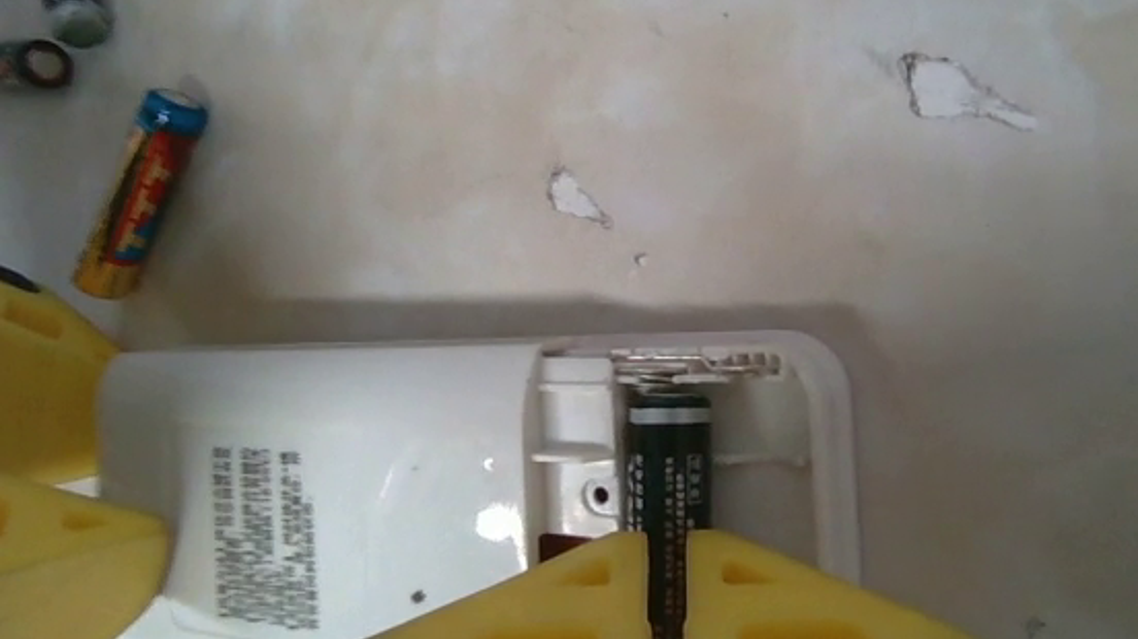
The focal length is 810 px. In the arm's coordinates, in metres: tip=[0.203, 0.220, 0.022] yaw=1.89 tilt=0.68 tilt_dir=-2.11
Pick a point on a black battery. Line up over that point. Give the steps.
Black battery: pixel (671, 468)
Going straight down, the gripper lands at: (712, 545)
Error right in the picture ≈ 0.001 m
Error up in the picture ≈ 0.011 m
Picture right, in the arm's axes = (cos(yaw), sin(yaw)) = (cos(1.89), sin(1.89)) = (-0.314, 0.949)
Picture up, in the arm's axes = (-sin(yaw), cos(yaw)) = (-0.949, -0.314)
Move = error right · picture right + error up · picture up = 0.001 · (-0.314, 0.949) + 0.011 · (-0.949, -0.314) = (-0.011, -0.003) m
Target = tip + move = (0.203, 0.220) + (-0.011, -0.003) = (0.192, 0.217) m
Distance to move = √((-0.011)² + (-0.003)²) = 0.011 m
Lined up to begin with (within 0.02 m)? 0.011 < 0.02, so yes
